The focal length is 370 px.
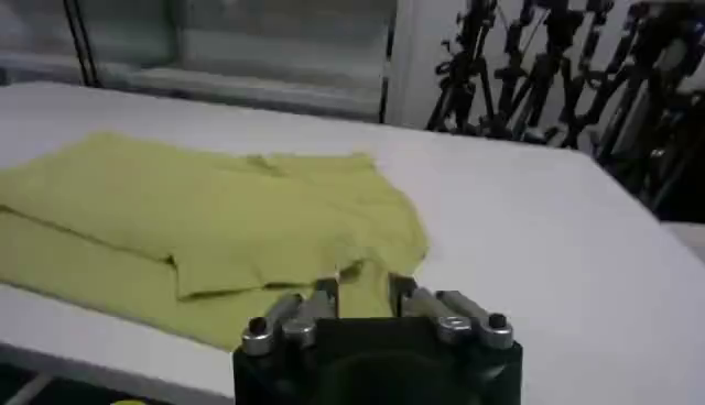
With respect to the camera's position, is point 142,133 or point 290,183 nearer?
point 290,183

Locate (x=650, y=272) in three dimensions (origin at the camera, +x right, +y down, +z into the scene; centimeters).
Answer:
(30.4, 6.5, 37.4)

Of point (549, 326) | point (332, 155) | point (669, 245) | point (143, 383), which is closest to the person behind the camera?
point (143, 383)

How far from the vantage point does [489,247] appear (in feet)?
1.28

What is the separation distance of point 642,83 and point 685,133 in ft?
0.66

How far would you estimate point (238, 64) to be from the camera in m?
1.51

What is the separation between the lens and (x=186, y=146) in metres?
0.56

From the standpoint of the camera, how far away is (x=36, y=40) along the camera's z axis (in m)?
1.59

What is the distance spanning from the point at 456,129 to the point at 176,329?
3.549 feet

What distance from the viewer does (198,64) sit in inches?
57.97

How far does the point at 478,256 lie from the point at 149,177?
0.41 m

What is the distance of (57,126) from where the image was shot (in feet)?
1.95

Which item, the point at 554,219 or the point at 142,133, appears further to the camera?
the point at 142,133

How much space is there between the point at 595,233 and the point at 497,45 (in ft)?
4.17

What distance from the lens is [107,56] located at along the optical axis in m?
1.26

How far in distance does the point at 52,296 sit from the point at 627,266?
532 millimetres

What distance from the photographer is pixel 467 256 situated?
14.63 inches

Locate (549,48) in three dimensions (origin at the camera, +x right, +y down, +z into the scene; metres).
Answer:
(0.613, -0.512, 1.153)

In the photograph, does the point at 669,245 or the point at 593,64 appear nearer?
the point at 669,245

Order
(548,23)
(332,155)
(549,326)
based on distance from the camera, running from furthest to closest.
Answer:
1. (548,23)
2. (332,155)
3. (549,326)

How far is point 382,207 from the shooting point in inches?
17.46

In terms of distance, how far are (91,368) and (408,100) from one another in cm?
152.3

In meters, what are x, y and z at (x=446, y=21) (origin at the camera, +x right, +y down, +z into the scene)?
(0.361, -0.755, 1.456)
